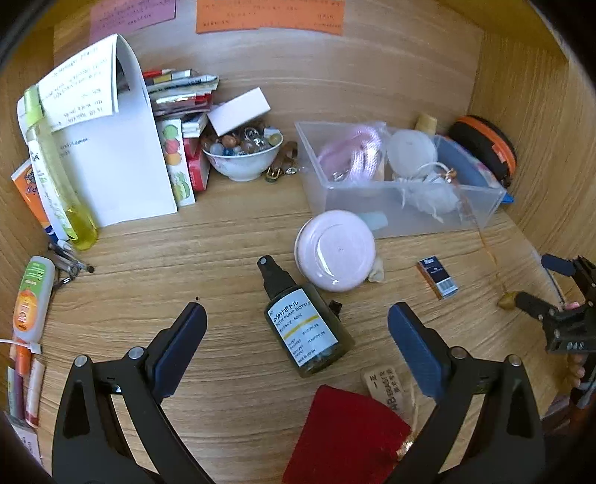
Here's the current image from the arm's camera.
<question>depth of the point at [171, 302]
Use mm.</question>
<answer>Around 169 millimeters</answer>
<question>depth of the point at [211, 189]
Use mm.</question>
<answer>Around 283 millimeters</answer>
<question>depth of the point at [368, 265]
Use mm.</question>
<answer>Around 166 millimeters</answer>
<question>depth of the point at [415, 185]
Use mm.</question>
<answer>Around 180 millimeters</answer>
